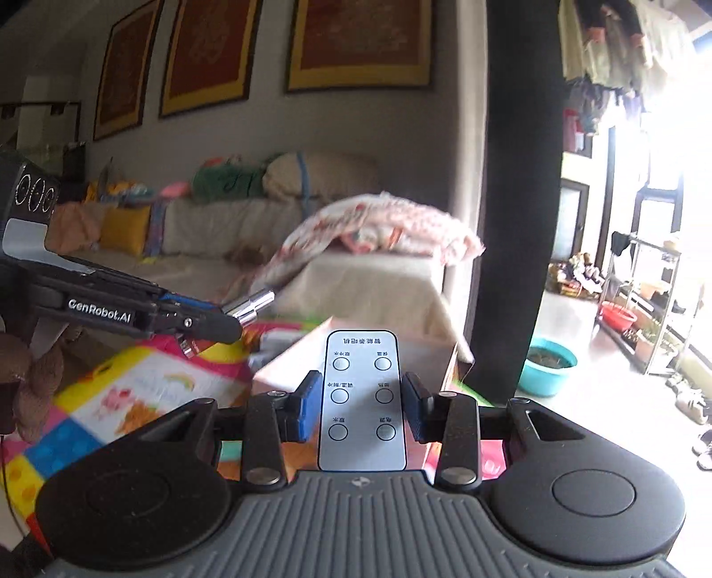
The rumpled blanket seen at <378, 231> and the slim grey remote control seen at <362, 400>: which of them is farther from the lens? Tell me briefly.
Looks like the rumpled blanket.
Is the camera closer to the spot at pixel <397, 194> than to the cartoon play mat seen at <134, 391>? Reply YES or NO.
NO
Between the spot at pixel <206, 509> and the sofa seen at <249, 231>, how much farther out is the latter? Tell me briefly.
Looks like 128.0 cm.
What depth would a depth sensor at the camera report for the pink cardboard box seen at <294, 363>? Tell me briefly.
Depth: 42.0 cm.
